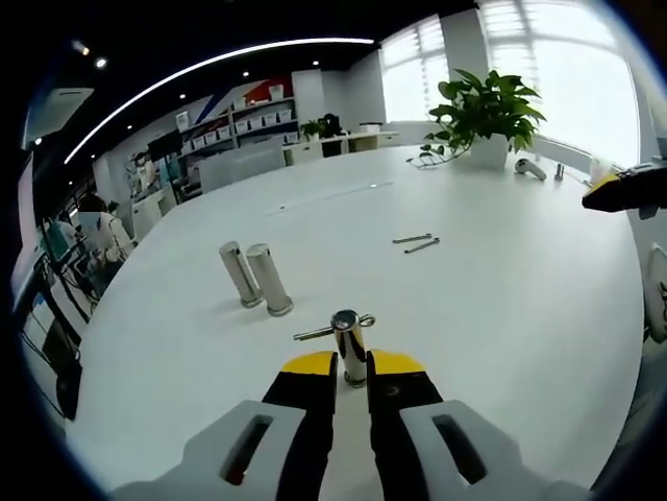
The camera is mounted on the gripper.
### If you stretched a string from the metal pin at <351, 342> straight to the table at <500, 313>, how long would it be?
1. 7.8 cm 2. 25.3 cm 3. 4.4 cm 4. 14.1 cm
4

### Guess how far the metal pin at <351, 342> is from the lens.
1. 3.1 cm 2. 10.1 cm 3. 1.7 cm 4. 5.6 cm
2

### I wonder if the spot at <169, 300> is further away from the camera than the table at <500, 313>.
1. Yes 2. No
1

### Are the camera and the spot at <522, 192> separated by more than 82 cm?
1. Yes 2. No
2

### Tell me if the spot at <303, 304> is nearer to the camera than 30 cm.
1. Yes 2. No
1

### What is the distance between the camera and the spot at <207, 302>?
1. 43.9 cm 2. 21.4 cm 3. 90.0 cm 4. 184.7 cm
2

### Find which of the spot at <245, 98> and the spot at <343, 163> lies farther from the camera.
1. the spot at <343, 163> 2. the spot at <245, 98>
2

